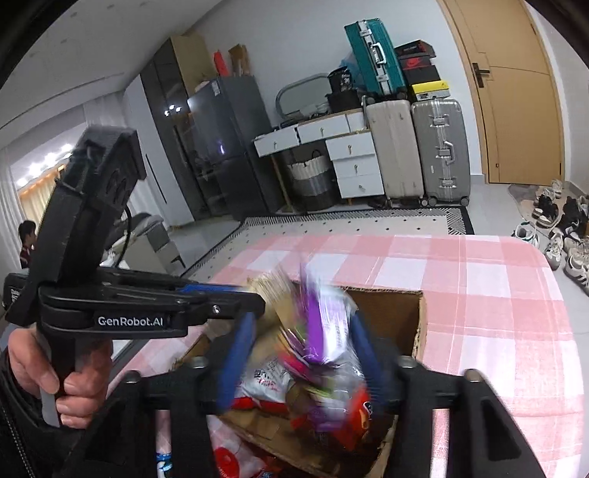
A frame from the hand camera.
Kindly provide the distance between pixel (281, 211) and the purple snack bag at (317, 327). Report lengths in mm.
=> 2392 mm
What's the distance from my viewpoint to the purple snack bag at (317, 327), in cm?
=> 10.2 cm
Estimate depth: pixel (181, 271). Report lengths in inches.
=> 79.2 in
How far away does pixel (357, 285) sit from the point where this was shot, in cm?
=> 39.6 cm
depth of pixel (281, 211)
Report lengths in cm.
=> 246.8 cm
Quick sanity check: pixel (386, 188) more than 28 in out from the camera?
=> Yep
